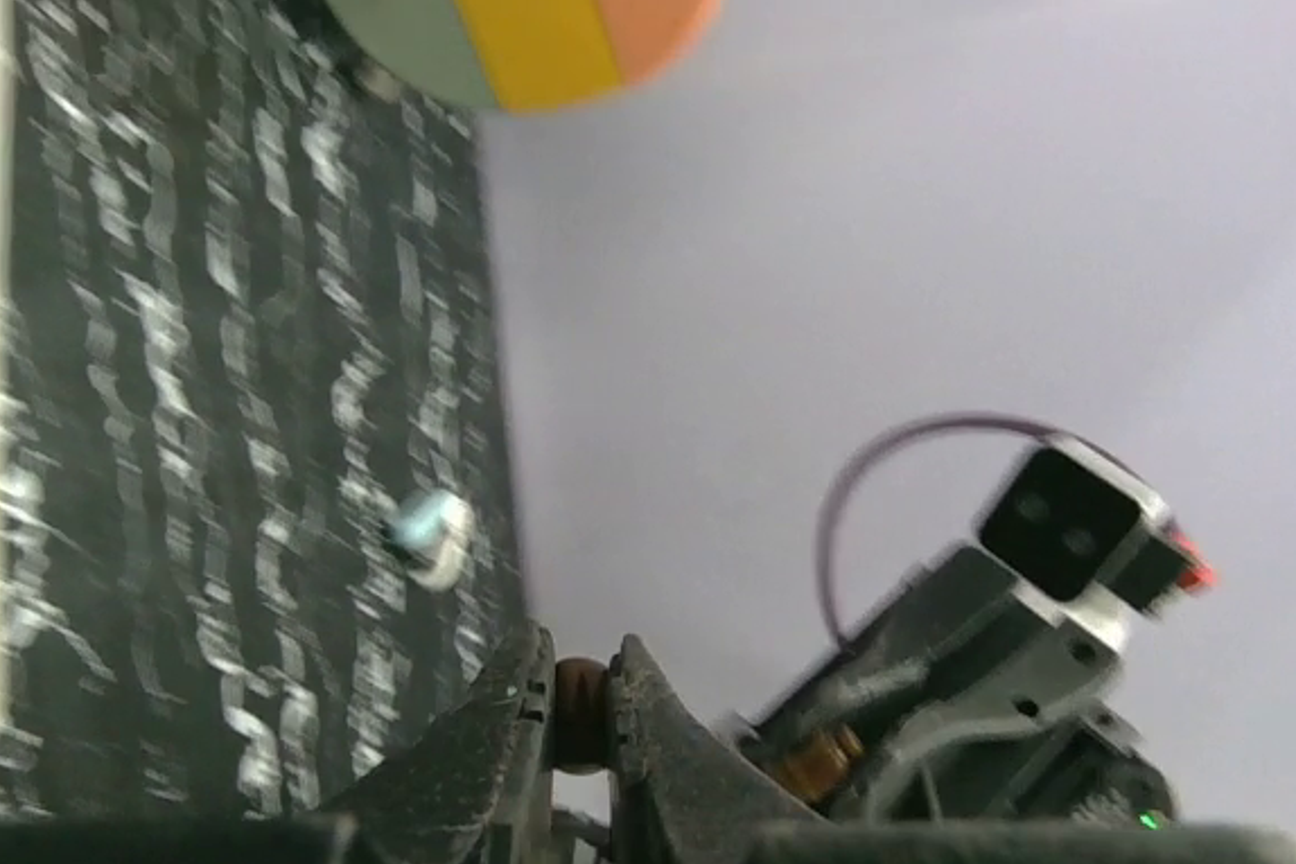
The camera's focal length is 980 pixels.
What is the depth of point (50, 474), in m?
0.397
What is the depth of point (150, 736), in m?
0.443
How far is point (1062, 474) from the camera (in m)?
0.305
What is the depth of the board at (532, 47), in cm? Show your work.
Real span ≈ 20.2 cm
Edges: (357, 47), (694, 47)
Span in the image = 694 - 357 = 337 px
Depth = focal length * real span / span in the image = 980 * 20.2 / 337 = 58.7 cm
